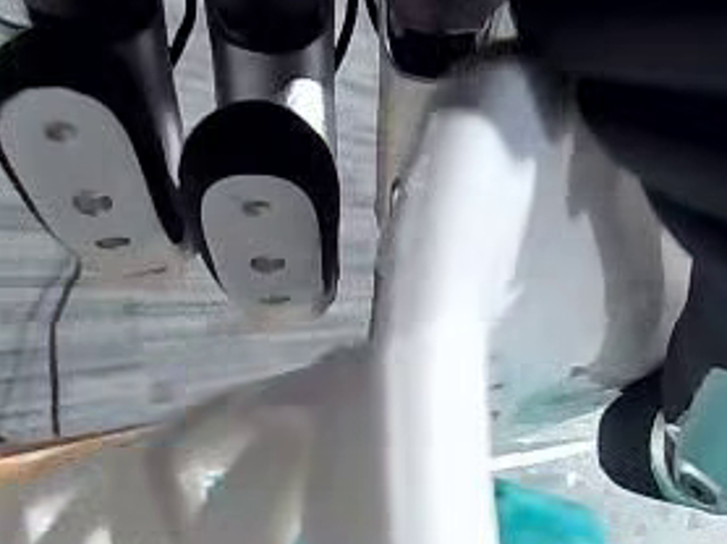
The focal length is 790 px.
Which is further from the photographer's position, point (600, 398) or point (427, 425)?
point (600, 398)

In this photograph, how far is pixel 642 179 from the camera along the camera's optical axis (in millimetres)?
65

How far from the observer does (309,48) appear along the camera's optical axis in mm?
124

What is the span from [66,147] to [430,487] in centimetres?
7.3

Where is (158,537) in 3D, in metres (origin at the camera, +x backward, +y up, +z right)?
(-0.070, -0.023, -0.018)

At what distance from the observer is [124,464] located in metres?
0.075

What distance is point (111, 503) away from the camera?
0.075m

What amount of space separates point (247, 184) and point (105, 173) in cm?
1.9

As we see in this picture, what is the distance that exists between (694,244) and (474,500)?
0.099 feet

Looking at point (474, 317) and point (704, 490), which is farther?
point (704, 490)

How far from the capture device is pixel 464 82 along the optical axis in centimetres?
6.6

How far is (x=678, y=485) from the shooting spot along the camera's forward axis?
10.0cm

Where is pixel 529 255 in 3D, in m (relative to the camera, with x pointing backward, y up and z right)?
(-0.072, 0.002, 0.015)

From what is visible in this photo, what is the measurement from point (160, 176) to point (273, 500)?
0.223 ft

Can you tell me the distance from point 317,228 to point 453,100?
5.5 centimetres

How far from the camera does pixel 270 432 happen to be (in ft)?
0.204

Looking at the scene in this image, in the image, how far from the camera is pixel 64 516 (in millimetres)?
80

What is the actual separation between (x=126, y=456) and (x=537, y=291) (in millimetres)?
42

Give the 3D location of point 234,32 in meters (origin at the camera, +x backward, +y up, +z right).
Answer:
(-0.119, 0.034, -0.018)

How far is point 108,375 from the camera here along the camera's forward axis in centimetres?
81.0
